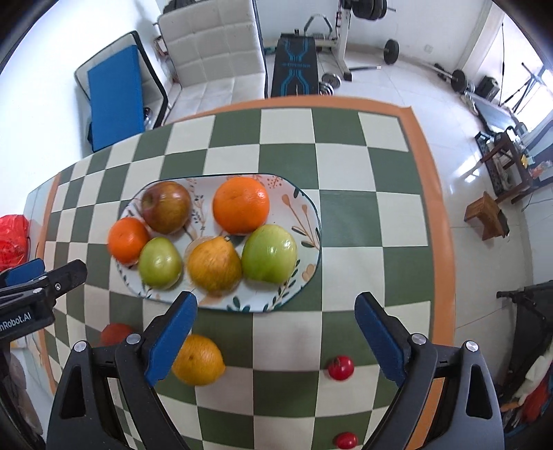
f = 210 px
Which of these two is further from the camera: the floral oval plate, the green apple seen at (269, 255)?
floral oval plate
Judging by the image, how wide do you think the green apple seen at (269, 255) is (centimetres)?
5.1
